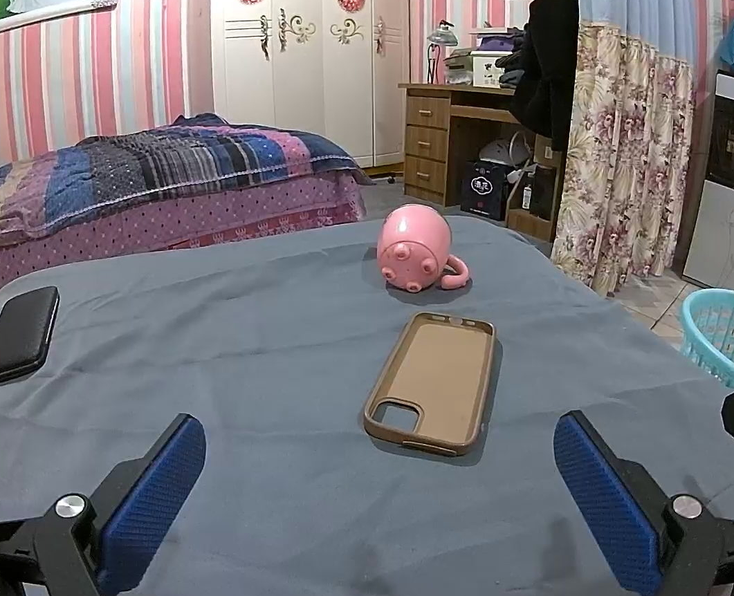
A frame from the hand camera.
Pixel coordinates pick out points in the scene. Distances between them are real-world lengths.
How long would a straight line from the point at (169, 32) to the point at (542, 476) be?
Answer: 3.33 m
Compute the depth of the point at (158, 399) in camera coordinates.
Answer: 0.29 m
does the point at (169, 32) exceed 1 m in distance from the camera
Answer: yes
Give the 3D distance separating the point at (250, 15) and the point at (254, 373).
Answer: 2.70 m
Camera distance of the point at (542, 476)?
Answer: 0.23 m
Please report the distance between the lens and the point at (254, 373).
Answer: 0.32 m
How far away from the viewer does the point at (250, 15) sit?
Answer: 2.19 m
